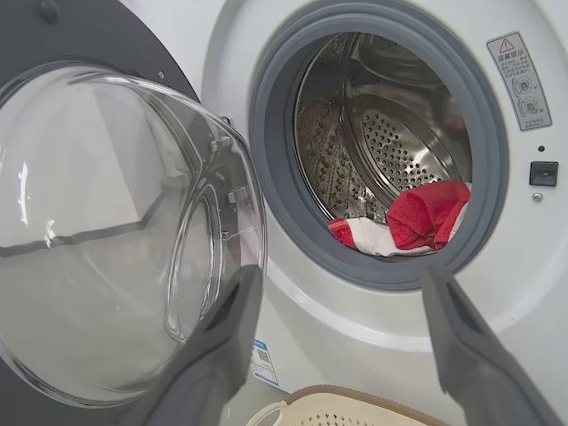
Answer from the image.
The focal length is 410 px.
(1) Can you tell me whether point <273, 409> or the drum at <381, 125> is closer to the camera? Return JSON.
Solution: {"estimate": "point <273, 409>"}
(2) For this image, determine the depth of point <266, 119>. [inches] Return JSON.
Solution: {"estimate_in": 21.6}
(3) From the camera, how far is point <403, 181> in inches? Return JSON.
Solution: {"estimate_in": 33.0}
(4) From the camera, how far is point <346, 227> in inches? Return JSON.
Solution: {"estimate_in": 22.8}
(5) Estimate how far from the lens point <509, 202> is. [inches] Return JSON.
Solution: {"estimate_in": 14.6}
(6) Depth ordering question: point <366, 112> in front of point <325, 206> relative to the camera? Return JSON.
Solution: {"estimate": false}
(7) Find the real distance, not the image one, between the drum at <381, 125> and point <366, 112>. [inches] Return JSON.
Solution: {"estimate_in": 1.8}
